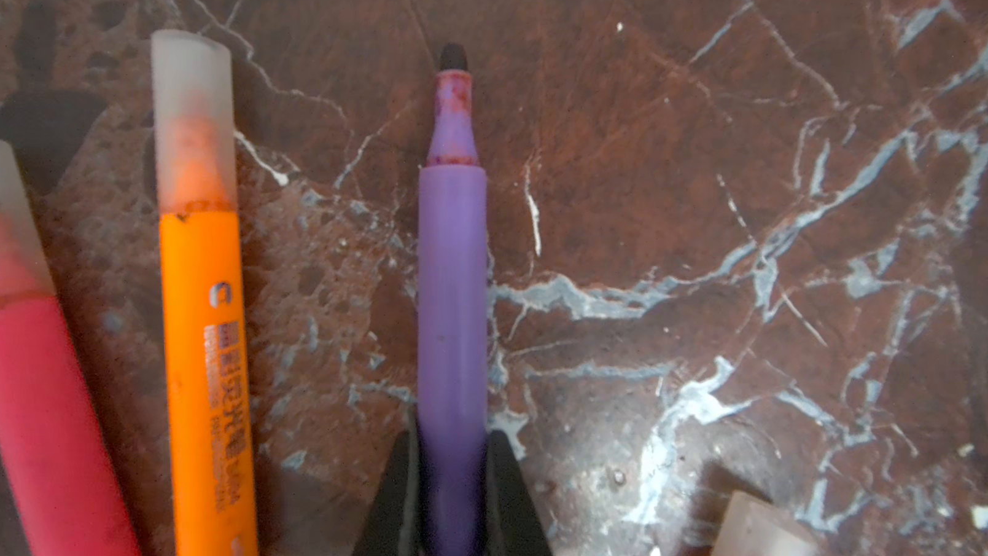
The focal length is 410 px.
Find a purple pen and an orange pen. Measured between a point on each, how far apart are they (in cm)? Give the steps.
Purple pen: pixel (451, 248), depth ≈ 8.2 cm
Orange pen: pixel (189, 61), depth ≈ 8.8 cm
Offset across the image ≈ 6.7 cm
Depth offset = 8.8 - 8.2 = 0.6 cm
Total distance = sqrt(offset across the image^2 + depth offset^2) = sqrt(6.7^2 + 0.6^2) = 6.7 cm
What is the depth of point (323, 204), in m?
0.099
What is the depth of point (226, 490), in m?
0.087
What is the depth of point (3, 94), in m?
0.100
